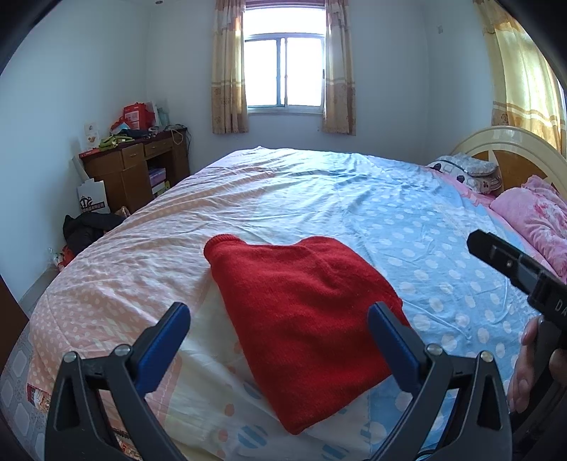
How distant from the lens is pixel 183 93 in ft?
6.096

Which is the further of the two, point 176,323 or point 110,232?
point 110,232

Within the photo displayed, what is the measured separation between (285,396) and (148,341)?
0.391 ft

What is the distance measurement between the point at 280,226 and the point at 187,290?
23.9 cm

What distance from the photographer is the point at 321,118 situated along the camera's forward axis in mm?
1924

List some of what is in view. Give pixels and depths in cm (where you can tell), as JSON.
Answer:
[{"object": "headboard", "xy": [510, 145]}, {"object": "cluttered wooden desk", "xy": [141, 167], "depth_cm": 145.8}, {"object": "red knit garment", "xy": [301, 319], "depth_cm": 18.6}, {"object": "dark bag", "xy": [88, 227]}, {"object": "bed", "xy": [319, 199], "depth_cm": 58.3}]

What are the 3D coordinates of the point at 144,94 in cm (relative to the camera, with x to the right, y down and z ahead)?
(-158.9, -175.6, 176.2)

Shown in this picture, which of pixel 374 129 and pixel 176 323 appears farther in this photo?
pixel 374 129

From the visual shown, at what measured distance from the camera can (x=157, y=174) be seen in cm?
173.9

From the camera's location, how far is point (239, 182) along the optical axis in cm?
66.0

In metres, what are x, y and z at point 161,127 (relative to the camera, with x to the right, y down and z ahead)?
(-1.224, -1.202, 1.816)

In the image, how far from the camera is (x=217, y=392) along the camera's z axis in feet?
0.550

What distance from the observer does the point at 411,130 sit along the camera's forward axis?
1.780 meters

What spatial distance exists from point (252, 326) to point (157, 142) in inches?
80.15

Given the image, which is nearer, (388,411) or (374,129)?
(388,411)

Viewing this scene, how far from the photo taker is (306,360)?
6.16 inches

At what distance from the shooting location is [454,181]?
0.953m

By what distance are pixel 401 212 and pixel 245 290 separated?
51.0 centimetres
